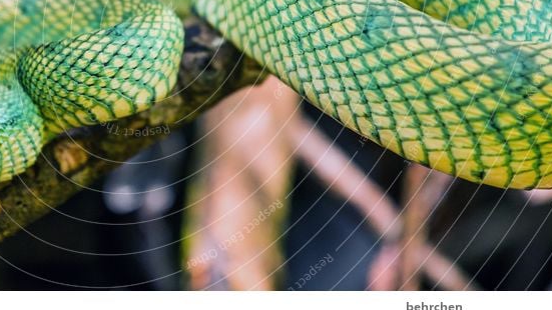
Estimate depth: the dry stick at pixel 27,195.
=> The camera is 17.3 centimeters from the dry stick at pixel 27,195.
distance camera the thin twig at pixel 370,203
=> 19.0 centimeters from the camera.
The surface at 413,210 closer than 40 centimeters to the lens?
=> yes
Depth of the surface at 202,203 from the viewer?
=> That's 18.8 centimeters.
Along the viewing direction, how far away is the surface at 84,214?
=> Roughly 18.5 centimeters.
From where this photo was taken, how far away is the surface at 132,225?
=> Around 18.6 centimeters.
